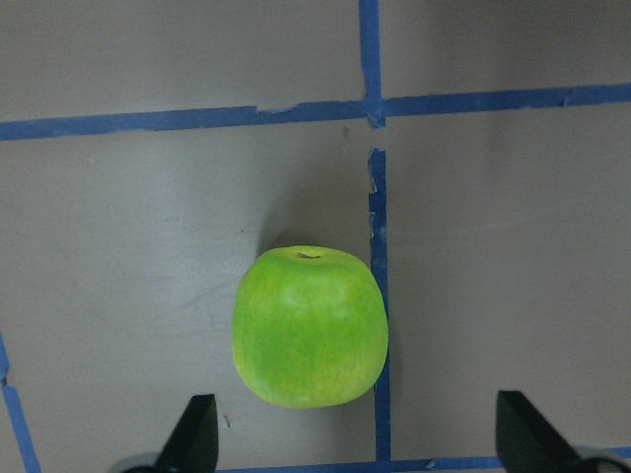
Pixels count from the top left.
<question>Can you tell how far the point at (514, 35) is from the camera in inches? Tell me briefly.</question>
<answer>Its depth is about 8.7 inches.</answer>
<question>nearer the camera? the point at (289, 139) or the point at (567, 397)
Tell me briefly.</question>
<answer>Going with the point at (289, 139).</answer>
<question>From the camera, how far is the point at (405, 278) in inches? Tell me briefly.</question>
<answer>Looks like 10.6 inches.</answer>
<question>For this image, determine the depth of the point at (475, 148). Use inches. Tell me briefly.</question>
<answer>That's 9.5 inches.</answer>
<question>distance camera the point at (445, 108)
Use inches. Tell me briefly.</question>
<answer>Looks like 9.2 inches.</answer>
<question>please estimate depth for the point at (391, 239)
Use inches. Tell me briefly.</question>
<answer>Roughly 10.2 inches from the viewpoint.</answer>
